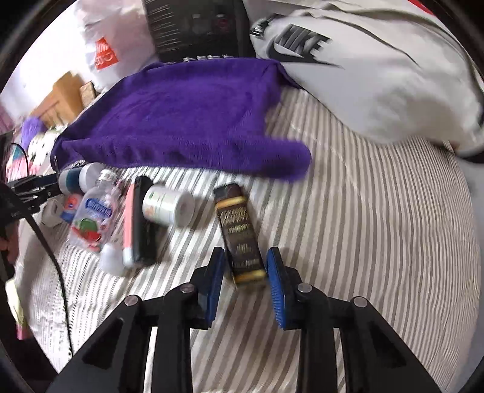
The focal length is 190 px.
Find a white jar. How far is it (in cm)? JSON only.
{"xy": [168, 206], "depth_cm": 12.1}
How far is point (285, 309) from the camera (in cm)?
6.4
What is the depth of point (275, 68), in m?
0.204
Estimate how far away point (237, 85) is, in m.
0.229
